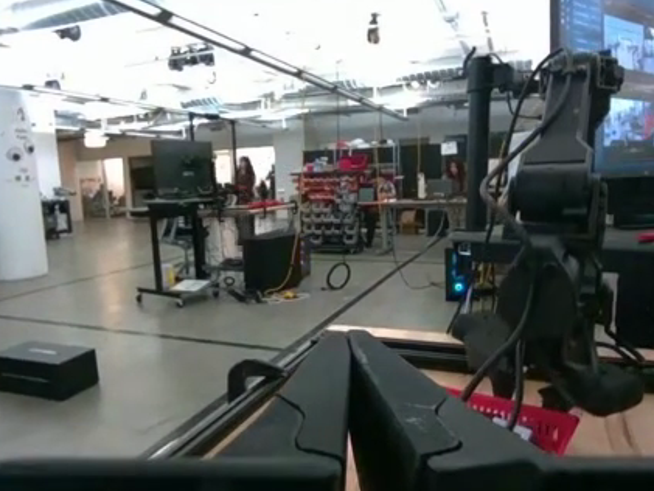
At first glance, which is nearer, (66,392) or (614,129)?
(614,129)

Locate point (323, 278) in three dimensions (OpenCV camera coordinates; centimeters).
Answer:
(-4.0, 33.8, 504.0)

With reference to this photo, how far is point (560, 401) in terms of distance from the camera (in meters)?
0.476

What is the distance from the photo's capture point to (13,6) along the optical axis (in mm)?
4454

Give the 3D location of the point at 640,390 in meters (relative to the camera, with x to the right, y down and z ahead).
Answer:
(0.282, 0.131, 0.459)

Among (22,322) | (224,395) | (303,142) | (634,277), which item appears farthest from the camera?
(303,142)

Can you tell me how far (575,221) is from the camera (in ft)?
1.473

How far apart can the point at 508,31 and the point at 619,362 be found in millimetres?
5428

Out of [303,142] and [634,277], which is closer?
[634,277]

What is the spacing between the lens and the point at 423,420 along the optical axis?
67 millimetres

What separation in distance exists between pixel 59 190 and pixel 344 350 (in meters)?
6.539

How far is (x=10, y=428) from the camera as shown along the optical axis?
7.458 ft

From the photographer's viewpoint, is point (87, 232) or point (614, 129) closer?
point (614, 129)

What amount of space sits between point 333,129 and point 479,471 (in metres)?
5.912

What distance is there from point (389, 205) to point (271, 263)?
1.721 m

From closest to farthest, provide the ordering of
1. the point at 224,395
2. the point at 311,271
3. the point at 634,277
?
the point at 634,277 → the point at 224,395 → the point at 311,271

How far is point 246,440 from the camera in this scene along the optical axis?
2.38 inches

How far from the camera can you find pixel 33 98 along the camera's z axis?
542.9 cm

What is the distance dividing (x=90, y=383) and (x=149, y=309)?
4.855 ft

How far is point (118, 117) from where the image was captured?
18.641ft

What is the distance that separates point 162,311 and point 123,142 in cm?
264.9

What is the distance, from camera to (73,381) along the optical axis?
8.611 ft

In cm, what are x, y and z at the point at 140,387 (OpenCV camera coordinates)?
(-102.9, 78.4, 268.8)
